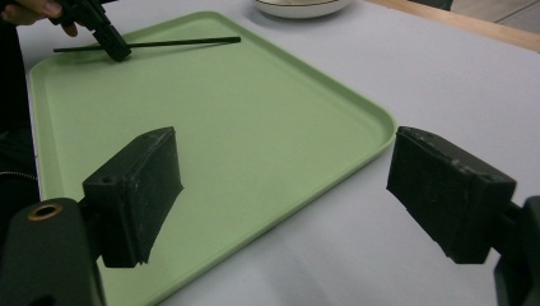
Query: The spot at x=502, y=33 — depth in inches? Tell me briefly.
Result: The spot at x=502, y=33 is at a depth of 14.8 inches.
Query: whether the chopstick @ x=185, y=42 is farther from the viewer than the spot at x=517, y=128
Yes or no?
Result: yes
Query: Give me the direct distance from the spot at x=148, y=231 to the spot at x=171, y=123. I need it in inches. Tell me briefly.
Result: A string stretched from the spot at x=148, y=231 to the spot at x=171, y=123 would measure 8.1 inches.
